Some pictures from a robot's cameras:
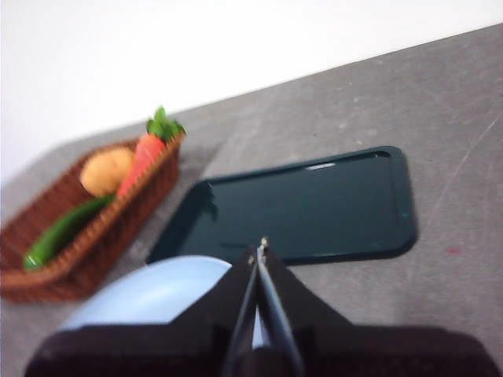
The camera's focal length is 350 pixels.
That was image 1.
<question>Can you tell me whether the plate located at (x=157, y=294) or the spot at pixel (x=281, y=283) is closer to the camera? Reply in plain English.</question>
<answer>Of the spot at pixel (x=281, y=283) and the plate located at (x=157, y=294), the one nearer the lens is the spot at pixel (x=281, y=283).</answer>
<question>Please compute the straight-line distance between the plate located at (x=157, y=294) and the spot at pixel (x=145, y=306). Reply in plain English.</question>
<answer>Taking depth into account, the plate located at (x=157, y=294) and the spot at pixel (x=145, y=306) are 0.014 m apart.</answer>
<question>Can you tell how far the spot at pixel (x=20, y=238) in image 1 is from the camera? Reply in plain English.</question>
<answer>The distance from the camera to the spot at pixel (x=20, y=238) in image 1 is 0.455 m.</answer>
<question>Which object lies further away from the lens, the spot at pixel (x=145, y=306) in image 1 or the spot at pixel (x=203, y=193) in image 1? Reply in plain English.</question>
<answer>Depth comparison of the spot at pixel (x=145, y=306) in image 1 and the spot at pixel (x=203, y=193) in image 1: the farther is the spot at pixel (x=203, y=193) in image 1.</answer>
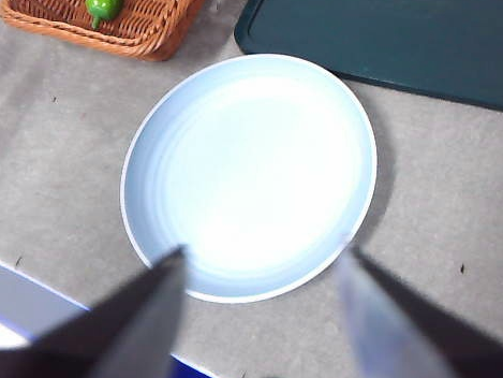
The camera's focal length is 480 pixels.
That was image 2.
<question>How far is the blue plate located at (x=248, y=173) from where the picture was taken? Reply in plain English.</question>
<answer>The blue plate located at (x=248, y=173) is at a depth of 0.385 m.</answer>
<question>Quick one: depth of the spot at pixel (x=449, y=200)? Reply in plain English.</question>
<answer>Along the camera's viewing axis, the spot at pixel (x=449, y=200) is 0.334 m out.</answer>
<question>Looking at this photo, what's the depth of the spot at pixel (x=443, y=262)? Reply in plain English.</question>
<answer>Judging by eye, the spot at pixel (x=443, y=262) is 0.321 m from the camera.</answer>
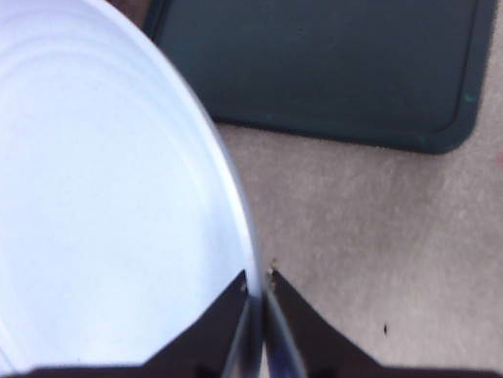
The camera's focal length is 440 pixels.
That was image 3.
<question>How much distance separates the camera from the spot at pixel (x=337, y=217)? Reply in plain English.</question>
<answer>The photo places the spot at pixel (x=337, y=217) at a depth of 0.305 m.</answer>
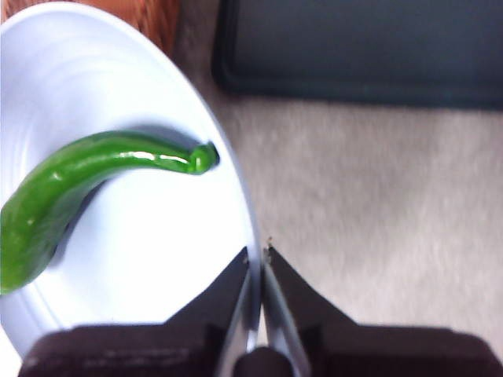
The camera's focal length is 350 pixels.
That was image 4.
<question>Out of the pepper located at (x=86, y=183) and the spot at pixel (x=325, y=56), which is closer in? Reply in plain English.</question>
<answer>In this photo, of the pepper located at (x=86, y=183) and the spot at pixel (x=325, y=56), the one closer to the camera is the pepper located at (x=86, y=183).</answer>
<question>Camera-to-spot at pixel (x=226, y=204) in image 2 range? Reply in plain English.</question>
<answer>The distance from the camera to the spot at pixel (x=226, y=204) in image 2 is 0.381 m.</answer>
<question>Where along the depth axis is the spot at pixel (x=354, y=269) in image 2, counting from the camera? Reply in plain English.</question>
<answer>From where the picture was taken, the spot at pixel (x=354, y=269) in image 2 is about 0.115 m away.</answer>
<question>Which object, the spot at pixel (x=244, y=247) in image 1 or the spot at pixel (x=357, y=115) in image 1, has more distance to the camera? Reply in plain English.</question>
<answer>Of the spot at pixel (x=244, y=247) in image 1 and the spot at pixel (x=357, y=115) in image 1, the more distant from the viewpoint is the spot at pixel (x=357, y=115) in image 1.</answer>
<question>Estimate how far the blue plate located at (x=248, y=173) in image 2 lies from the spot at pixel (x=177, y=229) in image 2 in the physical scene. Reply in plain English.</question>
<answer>The distance of the spot at pixel (x=177, y=229) in image 2 from the blue plate located at (x=248, y=173) in image 2 is about 0.071 m.</answer>
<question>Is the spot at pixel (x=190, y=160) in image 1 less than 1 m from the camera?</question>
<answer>yep</answer>
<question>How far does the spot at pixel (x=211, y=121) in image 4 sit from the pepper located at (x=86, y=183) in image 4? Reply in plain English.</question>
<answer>The direct distance between the pepper located at (x=86, y=183) in image 4 and the spot at pixel (x=211, y=121) in image 4 works out to 0.088 m.</answer>
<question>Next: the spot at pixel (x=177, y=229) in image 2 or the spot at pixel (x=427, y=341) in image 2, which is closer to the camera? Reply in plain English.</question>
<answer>From the camera's viewpoint, the closer of the spot at pixel (x=177, y=229) in image 2 and the spot at pixel (x=427, y=341) in image 2 is the spot at pixel (x=427, y=341) in image 2.</answer>
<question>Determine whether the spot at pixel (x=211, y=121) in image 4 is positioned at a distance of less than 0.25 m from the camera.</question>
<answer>yep</answer>
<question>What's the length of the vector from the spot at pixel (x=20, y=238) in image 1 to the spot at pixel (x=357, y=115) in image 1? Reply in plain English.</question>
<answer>The distance from the spot at pixel (x=20, y=238) in image 1 to the spot at pixel (x=357, y=115) in image 1 is 0.475 m.</answer>
